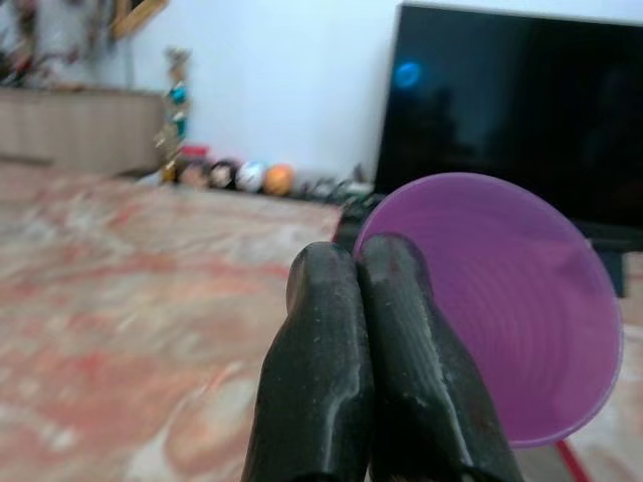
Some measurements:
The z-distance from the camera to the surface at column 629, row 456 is 303 mm.
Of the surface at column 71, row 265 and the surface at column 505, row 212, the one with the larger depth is the surface at column 71, row 265.
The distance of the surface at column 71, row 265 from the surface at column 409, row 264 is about 531 mm.
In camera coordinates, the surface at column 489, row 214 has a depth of 133 mm.
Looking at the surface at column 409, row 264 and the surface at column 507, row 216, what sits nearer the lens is the surface at column 409, row 264.
